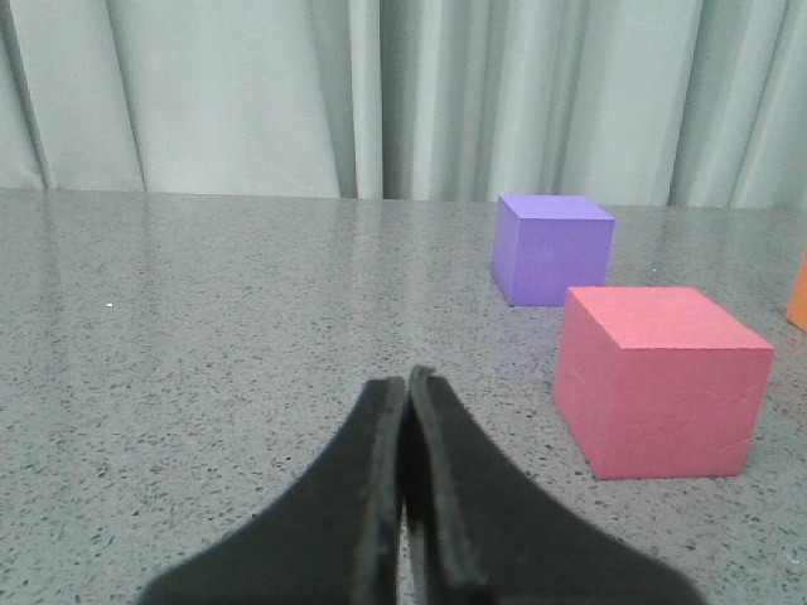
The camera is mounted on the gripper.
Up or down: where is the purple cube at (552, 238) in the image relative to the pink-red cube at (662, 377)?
up
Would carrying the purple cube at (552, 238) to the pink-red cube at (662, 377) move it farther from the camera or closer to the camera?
closer
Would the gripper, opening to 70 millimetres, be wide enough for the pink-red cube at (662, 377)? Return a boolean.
false
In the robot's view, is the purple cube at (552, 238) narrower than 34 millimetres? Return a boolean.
false
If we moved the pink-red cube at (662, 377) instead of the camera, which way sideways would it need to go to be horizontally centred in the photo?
left
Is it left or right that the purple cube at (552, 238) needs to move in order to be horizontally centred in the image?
left
